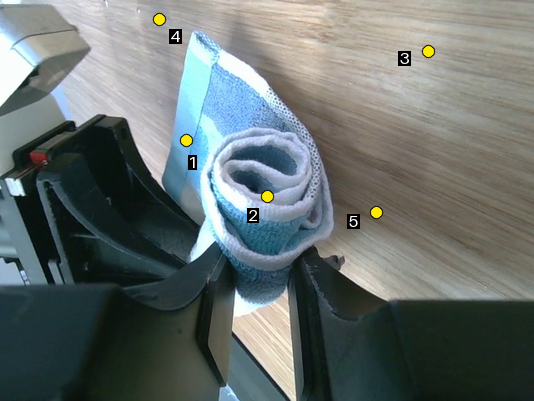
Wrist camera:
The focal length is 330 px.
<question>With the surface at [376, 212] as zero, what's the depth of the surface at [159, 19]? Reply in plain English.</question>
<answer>The gap is 0.078 metres.</answer>
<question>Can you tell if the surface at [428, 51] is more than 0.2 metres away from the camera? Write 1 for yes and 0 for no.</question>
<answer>0</answer>
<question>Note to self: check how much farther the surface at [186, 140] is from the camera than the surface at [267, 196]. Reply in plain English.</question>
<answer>0.060 metres more distance.</answer>
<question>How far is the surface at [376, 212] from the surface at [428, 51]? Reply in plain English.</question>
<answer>About 0.059 metres.</answer>
